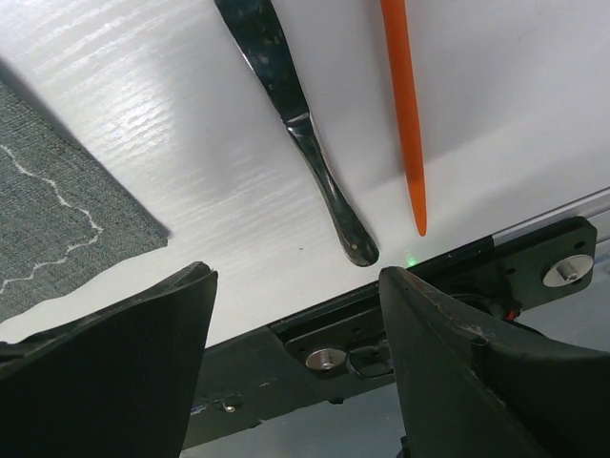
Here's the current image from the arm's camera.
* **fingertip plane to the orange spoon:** 5 cm
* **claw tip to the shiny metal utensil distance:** 9 cm
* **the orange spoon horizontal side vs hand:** right
